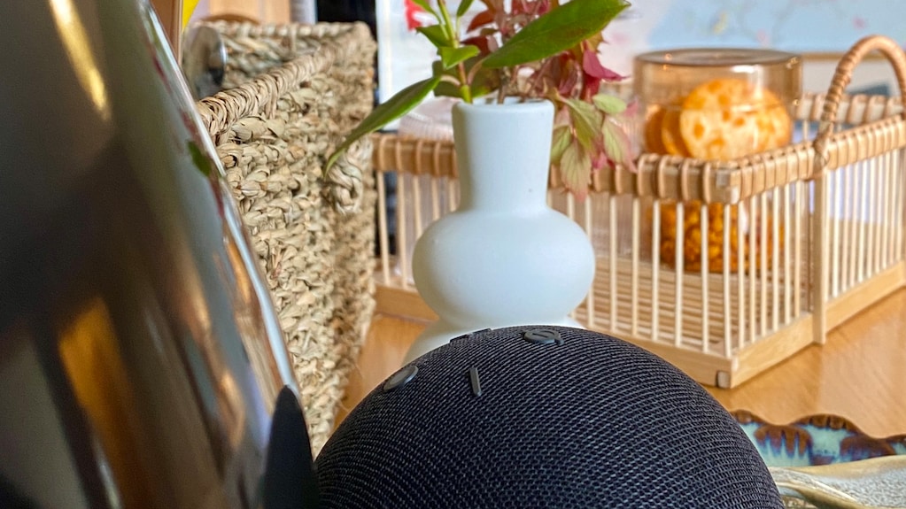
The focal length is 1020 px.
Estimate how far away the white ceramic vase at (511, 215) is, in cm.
49.0
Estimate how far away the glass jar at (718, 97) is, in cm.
85.9
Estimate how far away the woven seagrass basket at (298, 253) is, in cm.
50.2
